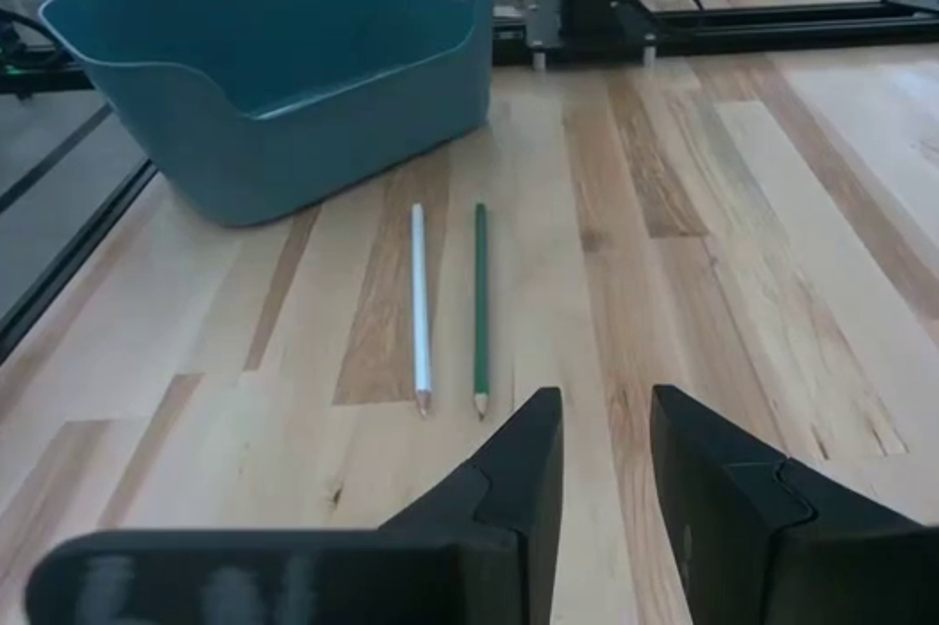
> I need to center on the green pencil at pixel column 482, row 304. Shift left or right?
Left.
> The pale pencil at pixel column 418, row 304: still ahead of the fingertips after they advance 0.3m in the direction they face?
Nope.
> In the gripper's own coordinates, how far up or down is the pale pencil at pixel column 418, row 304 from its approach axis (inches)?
2.3in down.
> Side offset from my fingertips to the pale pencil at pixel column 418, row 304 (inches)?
3.4in left.
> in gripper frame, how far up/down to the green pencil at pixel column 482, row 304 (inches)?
2.3in down.
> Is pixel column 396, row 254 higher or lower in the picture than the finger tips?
Higher.
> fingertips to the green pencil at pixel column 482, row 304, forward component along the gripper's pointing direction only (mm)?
Approximately 213mm.
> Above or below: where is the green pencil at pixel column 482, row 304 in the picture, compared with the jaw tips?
Above.
